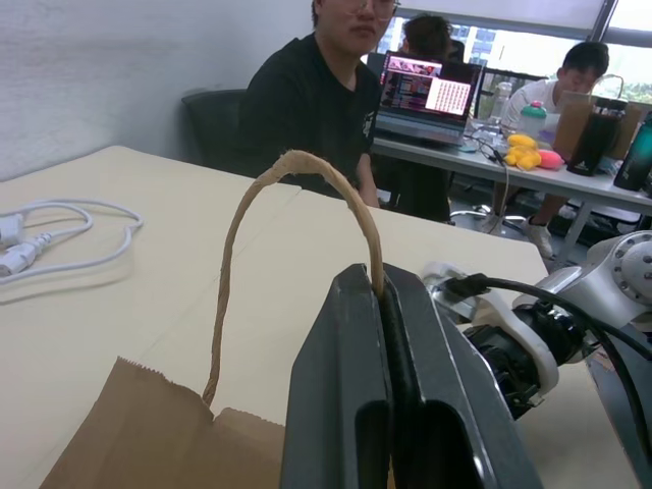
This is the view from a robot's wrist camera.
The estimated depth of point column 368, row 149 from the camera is 103.5 cm.
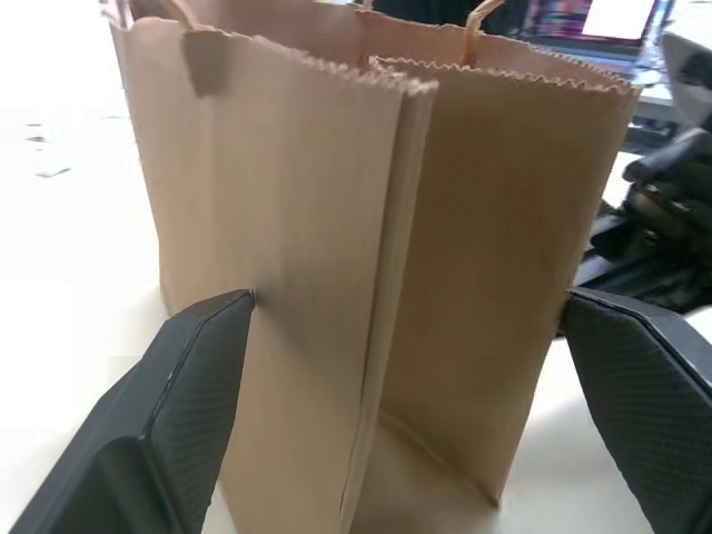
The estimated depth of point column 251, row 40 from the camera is 8.8 cm.
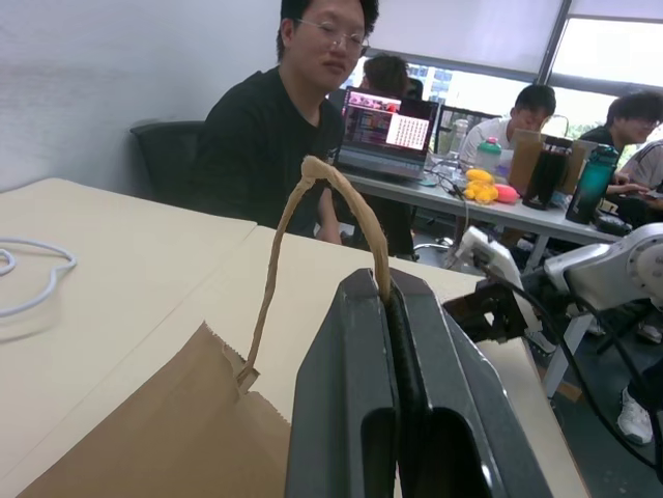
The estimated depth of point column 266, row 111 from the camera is 86.9 cm.
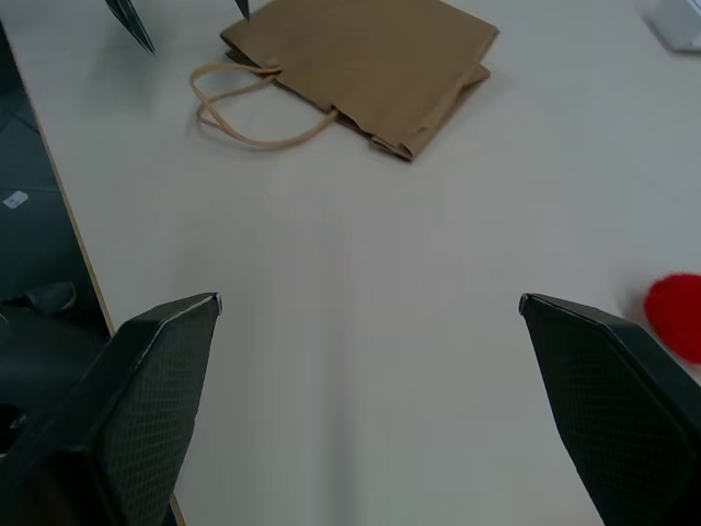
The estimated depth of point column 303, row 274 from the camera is 25.1 cm.
